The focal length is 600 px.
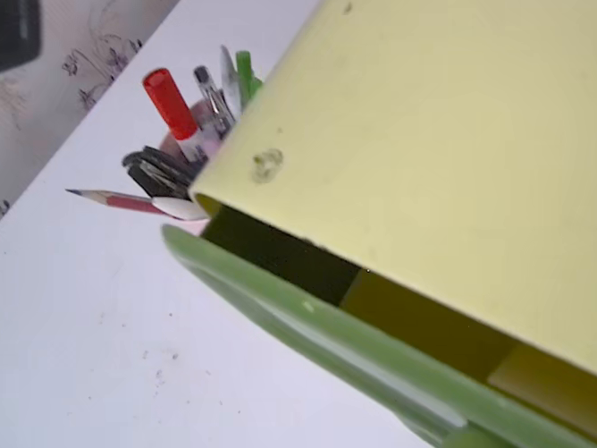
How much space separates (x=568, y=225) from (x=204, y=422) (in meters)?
0.325

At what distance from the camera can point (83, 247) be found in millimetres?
530

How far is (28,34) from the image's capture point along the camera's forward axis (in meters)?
0.114

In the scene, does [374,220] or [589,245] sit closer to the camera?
[589,245]

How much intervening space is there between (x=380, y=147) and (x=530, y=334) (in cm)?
5.1

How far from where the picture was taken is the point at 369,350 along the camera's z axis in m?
0.117

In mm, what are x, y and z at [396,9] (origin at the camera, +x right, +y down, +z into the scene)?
(26, -51, 151)

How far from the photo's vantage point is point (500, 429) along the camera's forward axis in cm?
10.1

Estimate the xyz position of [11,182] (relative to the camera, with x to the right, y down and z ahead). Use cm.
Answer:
(-30.2, -4.1, 66.4)

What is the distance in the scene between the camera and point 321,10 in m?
0.165

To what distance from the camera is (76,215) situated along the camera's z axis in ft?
1.824

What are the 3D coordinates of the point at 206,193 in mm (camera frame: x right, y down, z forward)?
(-22, -7, 151)

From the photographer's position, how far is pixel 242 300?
0.150 meters

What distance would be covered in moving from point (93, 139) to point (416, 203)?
541mm

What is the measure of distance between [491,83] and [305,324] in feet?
0.204

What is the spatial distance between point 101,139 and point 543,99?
21.32 inches

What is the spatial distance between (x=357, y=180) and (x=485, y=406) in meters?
0.051

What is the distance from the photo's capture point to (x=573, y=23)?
12.4 cm

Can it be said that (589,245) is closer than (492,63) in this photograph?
Yes

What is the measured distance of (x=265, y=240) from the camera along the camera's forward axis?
0.502ft
